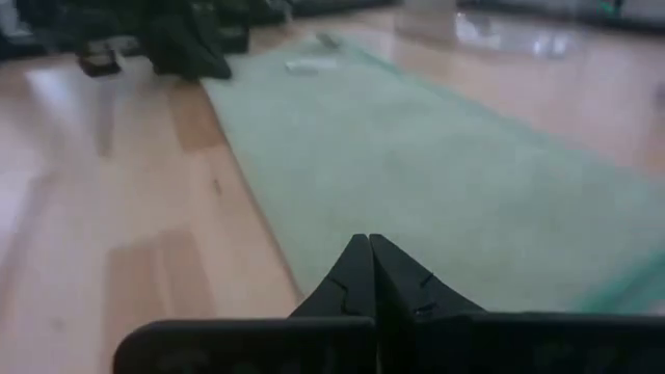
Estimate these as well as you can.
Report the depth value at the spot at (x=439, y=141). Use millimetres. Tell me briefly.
The depth of the spot at (x=439, y=141) is 226 millimetres.
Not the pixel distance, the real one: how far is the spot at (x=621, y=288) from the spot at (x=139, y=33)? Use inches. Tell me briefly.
As the crow flies, the spot at (x=621, y=288) to the spot at (x=139, y=33) is 15.4 inches.
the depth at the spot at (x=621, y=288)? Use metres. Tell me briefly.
The estimated depth of the spot at (x=621, y=288) from the camera is 0.128 metres.
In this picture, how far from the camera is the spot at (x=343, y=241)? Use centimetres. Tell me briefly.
Measured from the camera, the spot at (x=343, y=241) is 15.6 centimetres away.
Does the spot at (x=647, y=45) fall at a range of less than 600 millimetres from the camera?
Yes.
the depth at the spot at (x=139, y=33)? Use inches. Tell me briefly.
Relative to the camera, the spot at (x=139, y=33) sits at a depth of 12.3 inches.
